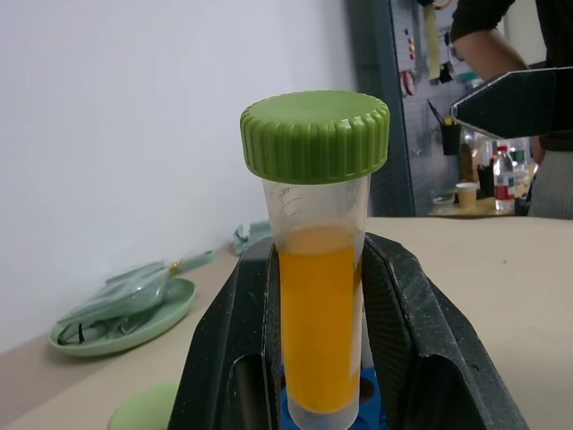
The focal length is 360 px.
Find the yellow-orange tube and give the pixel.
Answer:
(317, 295)

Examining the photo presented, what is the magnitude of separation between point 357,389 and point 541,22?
819mm

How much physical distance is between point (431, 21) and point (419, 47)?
0.151m

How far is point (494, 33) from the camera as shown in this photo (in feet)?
2.275

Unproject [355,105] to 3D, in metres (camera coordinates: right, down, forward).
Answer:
(0.015, -0.025, 0.077)

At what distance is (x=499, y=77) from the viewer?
0.157m

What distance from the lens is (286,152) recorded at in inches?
2.74

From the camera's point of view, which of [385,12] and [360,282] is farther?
[385,12]

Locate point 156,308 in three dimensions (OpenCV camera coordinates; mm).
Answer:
(-182, 127, 489)

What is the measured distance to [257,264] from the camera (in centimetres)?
8.2

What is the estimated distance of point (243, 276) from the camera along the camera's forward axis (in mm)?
78

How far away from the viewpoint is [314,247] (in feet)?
0.274

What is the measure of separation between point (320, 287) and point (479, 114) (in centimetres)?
12.2

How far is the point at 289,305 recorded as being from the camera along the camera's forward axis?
0.097m

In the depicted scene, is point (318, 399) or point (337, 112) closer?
point (337, 112)

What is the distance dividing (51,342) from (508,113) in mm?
525

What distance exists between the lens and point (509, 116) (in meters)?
0.160

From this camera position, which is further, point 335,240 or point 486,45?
point 486,45
